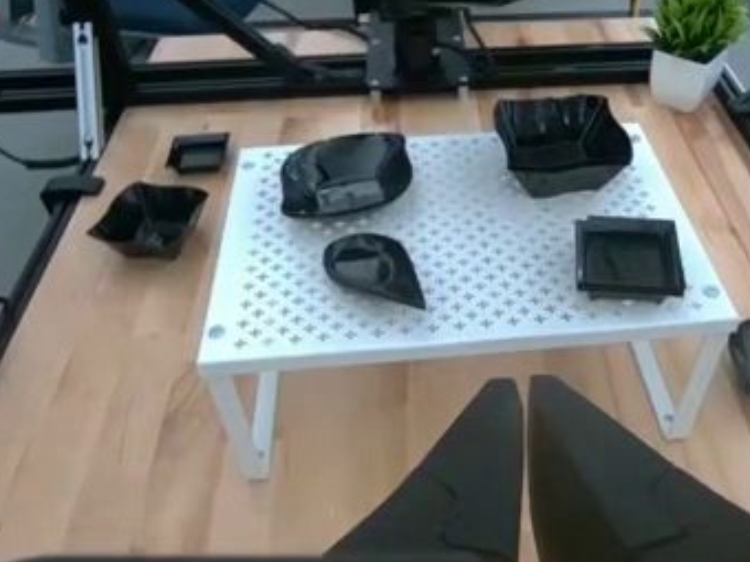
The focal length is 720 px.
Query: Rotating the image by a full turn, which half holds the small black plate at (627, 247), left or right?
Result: right
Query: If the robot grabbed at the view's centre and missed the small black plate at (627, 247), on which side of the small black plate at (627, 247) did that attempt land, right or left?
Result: left
